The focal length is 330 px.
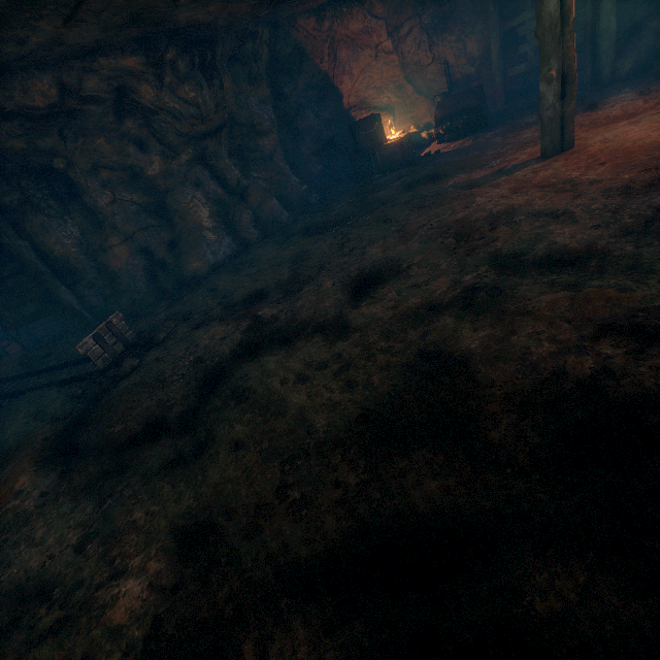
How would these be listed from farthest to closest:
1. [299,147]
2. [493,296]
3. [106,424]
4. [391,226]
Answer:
[299,147], [391,226], [106,424], [493,296]

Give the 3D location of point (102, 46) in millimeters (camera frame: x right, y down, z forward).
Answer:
(-4336, -5398, 6293)

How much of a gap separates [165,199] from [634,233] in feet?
34.1

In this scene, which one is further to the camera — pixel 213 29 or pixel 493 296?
pixel 213 29

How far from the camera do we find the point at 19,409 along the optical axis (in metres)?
6.25

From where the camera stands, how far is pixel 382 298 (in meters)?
4.70

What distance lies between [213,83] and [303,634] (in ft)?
34.3

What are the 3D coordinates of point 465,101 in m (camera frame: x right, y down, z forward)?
(4.44, -7.47, 10.80)

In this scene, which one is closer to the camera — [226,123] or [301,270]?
[301,270]

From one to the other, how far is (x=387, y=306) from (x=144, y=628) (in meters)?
3.82

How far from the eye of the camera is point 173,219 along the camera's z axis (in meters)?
9.52

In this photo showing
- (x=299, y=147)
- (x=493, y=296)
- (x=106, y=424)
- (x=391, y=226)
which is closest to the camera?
(x=493, y=296)

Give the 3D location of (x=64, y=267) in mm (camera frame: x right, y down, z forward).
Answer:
(-6966, -1637, 8656)

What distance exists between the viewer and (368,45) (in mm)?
12680

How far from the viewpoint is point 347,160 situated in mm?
13805

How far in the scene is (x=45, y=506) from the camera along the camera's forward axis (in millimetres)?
3803

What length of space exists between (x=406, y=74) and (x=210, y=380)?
612 inches

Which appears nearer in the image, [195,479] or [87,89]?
[195,479]

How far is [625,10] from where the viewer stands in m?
9.48

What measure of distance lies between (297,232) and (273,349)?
571cm

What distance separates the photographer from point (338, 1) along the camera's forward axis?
10.9m

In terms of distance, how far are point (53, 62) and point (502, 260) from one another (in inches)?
346

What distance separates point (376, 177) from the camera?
10750 mm
